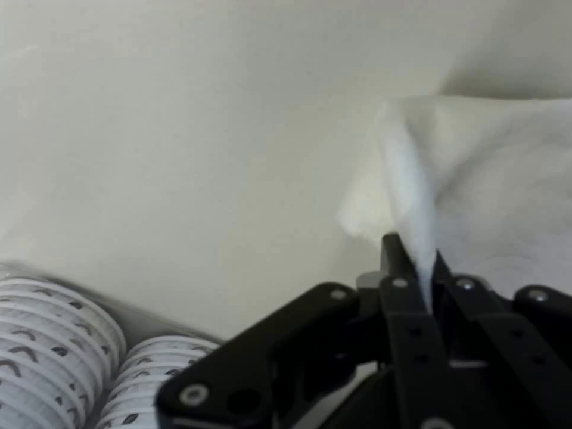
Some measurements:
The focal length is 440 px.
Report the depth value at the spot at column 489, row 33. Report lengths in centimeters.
16.9 cm
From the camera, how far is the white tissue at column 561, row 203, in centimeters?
16.3 cm
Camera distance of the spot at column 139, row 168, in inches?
8.8 in
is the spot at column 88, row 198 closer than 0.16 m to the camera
no
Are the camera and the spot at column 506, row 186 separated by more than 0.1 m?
yes
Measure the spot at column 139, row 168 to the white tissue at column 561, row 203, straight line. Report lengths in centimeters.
19.1 cm
